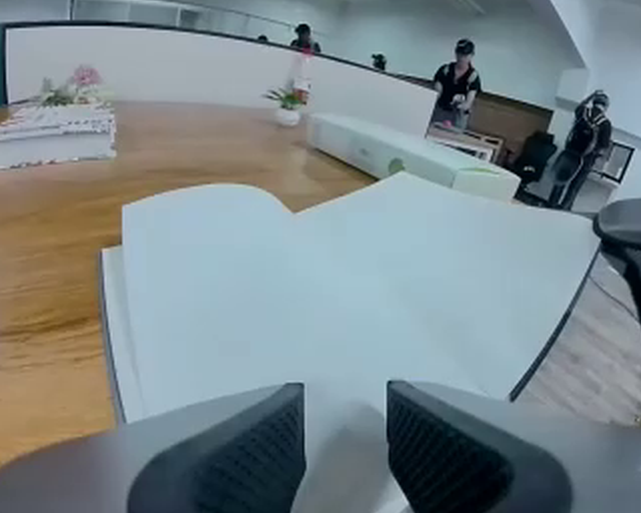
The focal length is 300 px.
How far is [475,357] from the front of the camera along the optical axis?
5.83 inches

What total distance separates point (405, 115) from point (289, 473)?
1.53 meters

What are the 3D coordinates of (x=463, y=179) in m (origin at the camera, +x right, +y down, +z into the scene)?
(0.173, -0.093, 0.335)

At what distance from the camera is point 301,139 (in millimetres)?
589

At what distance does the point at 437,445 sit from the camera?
73 mm

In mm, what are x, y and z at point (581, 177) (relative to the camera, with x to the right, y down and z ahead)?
(3157, -929, 2845)

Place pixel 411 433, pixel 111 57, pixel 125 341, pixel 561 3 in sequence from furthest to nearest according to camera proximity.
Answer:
pixel 561 3 → pixel 111 57 → pixel 125 341 → pixel 411 433

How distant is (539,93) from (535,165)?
1137 millimetres

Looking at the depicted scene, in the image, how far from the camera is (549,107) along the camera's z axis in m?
3.42

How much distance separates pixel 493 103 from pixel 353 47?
2.88 m

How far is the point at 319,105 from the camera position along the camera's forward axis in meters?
1.06

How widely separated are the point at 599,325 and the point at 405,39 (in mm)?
5289

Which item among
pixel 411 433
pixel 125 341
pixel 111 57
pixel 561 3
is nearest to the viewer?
pixel 411 433

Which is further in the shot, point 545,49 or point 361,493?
point 545,49

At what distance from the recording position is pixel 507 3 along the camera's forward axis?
3286mm

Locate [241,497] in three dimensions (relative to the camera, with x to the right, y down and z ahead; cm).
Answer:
(-2.1, 6.2, 6.6)

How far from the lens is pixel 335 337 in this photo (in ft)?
0.46

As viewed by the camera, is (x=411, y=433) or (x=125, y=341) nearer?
(x=411, y=433)

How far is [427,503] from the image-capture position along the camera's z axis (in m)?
0.07

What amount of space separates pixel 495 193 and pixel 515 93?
4887 millimetres

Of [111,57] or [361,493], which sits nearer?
[361,493]

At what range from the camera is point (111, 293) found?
0.15 m

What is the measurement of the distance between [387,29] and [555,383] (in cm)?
592.7
